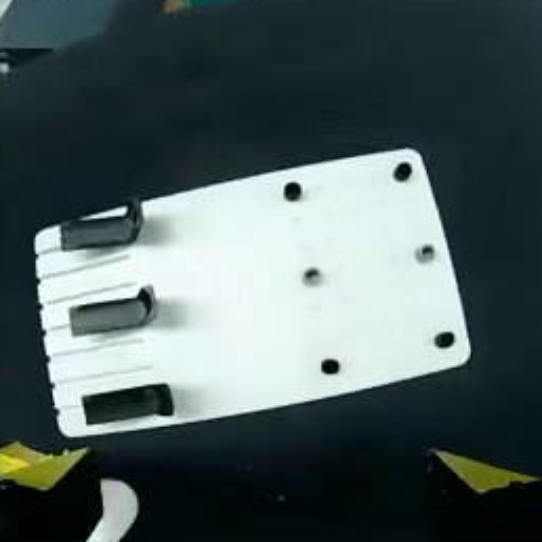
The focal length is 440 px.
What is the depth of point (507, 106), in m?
0.309
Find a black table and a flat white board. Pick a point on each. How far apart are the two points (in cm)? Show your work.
Black table: at (423, 82), depth: about 31.6 cm
Flat white board: at (236, 337), depth: about 29.4 cm
Gap across the image: about 25.0 cm
Depth gap = 31.6 - 29.4 = 2.2 cm
Total distance = sqrt(gap across the image^2 + depth gap^2) = sqrt(25.0^2 + 2.2^2) = 25.1 cm
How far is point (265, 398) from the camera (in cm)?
28.9
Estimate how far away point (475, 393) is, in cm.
28.5
